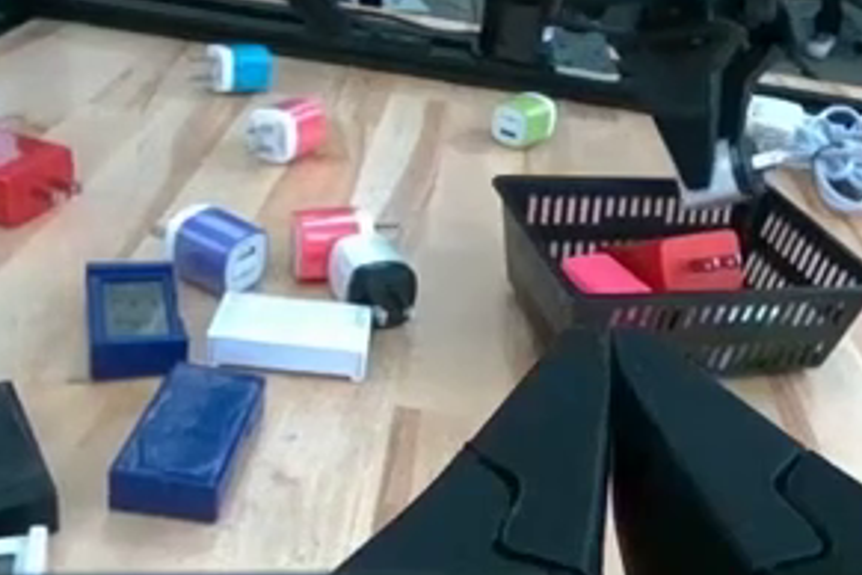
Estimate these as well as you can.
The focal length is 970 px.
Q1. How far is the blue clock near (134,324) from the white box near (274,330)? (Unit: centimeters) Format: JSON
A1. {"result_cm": 5}

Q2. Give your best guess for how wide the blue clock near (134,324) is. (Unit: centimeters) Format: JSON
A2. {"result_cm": 3}

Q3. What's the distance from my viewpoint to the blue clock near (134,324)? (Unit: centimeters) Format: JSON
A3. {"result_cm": 37}

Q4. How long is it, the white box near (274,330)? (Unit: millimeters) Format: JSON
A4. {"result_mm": 60}

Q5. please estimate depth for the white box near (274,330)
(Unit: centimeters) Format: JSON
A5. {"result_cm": 38}

